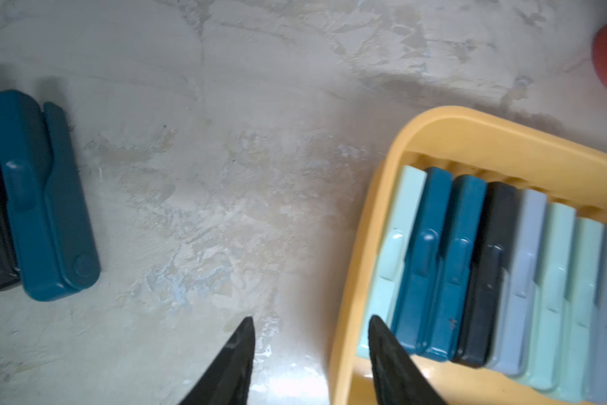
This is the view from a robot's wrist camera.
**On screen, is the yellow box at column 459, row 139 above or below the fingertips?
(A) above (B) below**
A

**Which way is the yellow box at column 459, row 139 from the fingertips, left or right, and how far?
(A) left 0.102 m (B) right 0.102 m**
B

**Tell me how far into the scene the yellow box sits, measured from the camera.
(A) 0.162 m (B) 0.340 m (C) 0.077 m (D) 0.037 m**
A

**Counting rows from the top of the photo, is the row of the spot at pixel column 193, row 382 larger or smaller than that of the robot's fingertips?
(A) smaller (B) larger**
B

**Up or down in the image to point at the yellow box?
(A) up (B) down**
A

